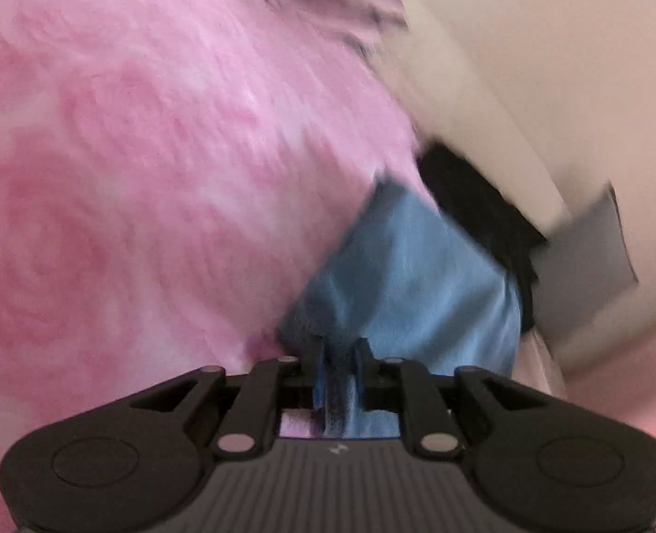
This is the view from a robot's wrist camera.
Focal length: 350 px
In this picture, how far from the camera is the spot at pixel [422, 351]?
237 millimeters
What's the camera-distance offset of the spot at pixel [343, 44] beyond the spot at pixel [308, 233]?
481 millimeters
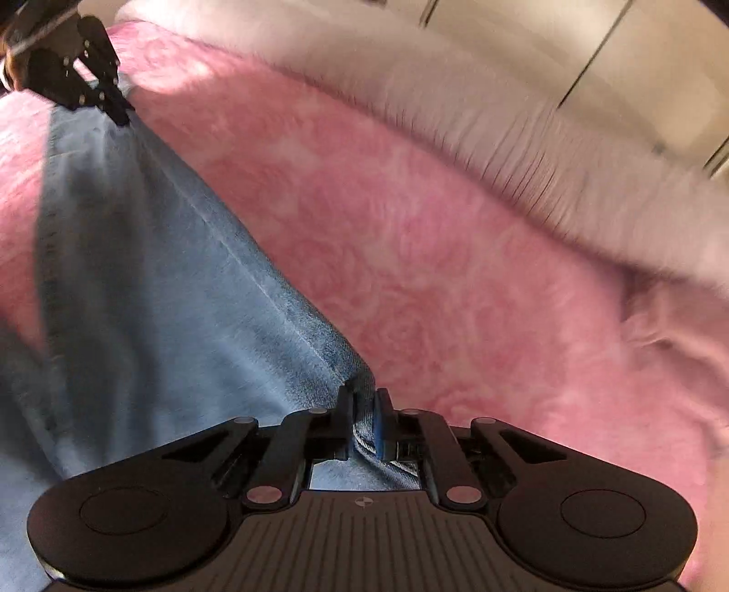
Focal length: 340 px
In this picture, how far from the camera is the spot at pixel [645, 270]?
413 millimeters
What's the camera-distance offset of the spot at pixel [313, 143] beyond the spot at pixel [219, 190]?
87 millimeters
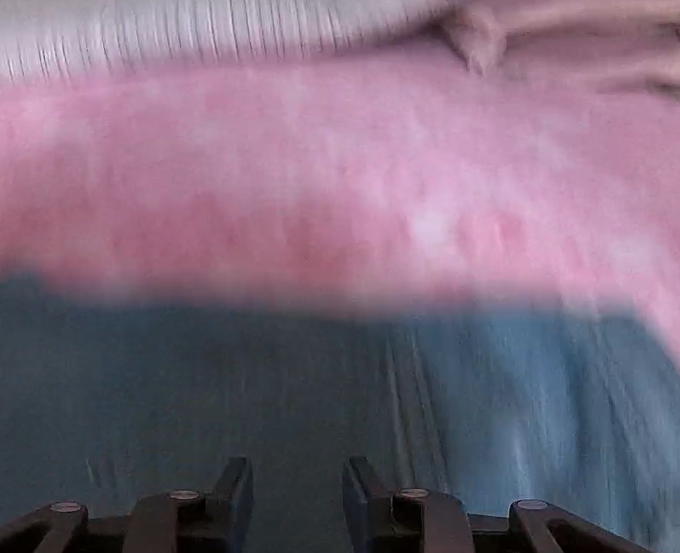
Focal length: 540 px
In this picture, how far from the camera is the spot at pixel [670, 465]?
144 millimeters
